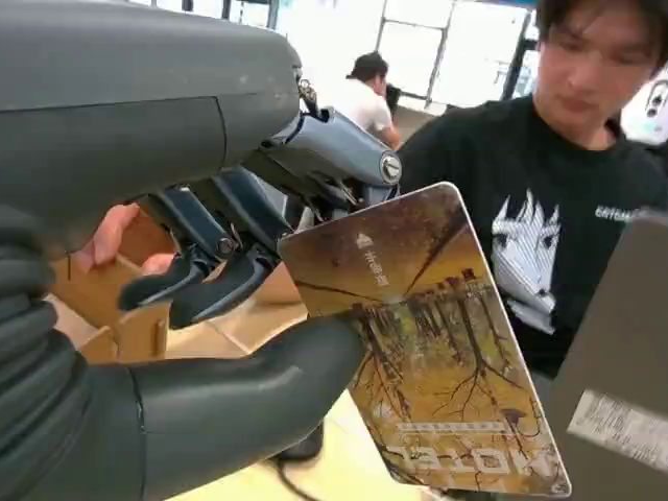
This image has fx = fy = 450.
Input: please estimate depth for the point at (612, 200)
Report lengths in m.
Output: It's roughly 0.607 meters from the lens.
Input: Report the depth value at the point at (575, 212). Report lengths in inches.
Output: Around 24.2 inches.
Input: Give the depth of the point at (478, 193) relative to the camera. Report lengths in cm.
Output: Around 64.4 centimeters.
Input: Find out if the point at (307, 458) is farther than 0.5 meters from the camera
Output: no
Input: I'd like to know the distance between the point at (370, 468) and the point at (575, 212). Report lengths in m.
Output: Straight line: 0.472 meters.
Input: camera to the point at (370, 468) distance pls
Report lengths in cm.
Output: It's about 34.3 centimeters away.
